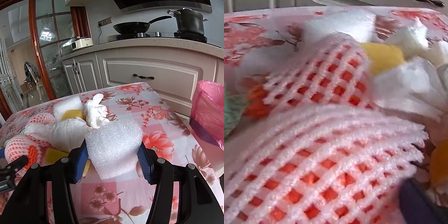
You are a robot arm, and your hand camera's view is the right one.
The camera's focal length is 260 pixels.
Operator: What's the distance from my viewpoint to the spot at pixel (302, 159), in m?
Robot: 0.102 meters, roughly.
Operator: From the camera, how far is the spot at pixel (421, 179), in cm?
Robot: Maybe 18.2 centimeters.
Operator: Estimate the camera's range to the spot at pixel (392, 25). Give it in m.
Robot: The depth is 0.383 meters.
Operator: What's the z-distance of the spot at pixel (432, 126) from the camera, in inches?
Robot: Looks like 6.3 inches.
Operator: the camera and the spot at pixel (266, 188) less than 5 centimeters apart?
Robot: no
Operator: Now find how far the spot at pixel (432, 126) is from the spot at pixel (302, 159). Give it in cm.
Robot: It comes to 9.6 centimeters.
